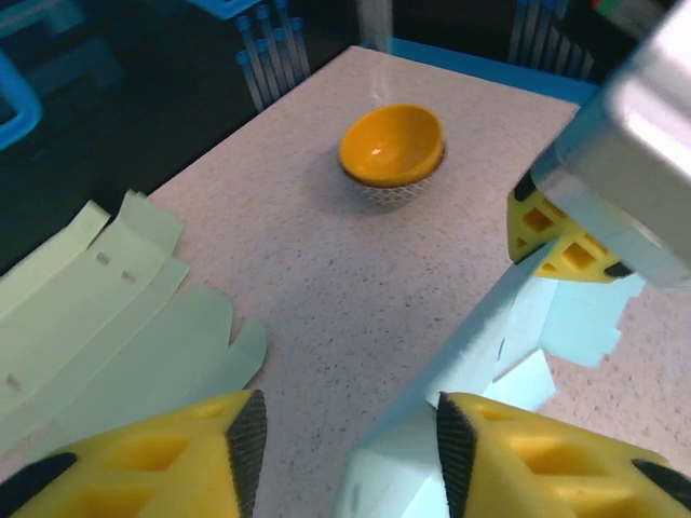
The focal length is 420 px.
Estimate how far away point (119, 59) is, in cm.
47.0
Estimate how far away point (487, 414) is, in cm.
7.8
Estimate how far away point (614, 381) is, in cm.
34.1
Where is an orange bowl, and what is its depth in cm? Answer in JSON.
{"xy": [391, 147], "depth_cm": 48.7}
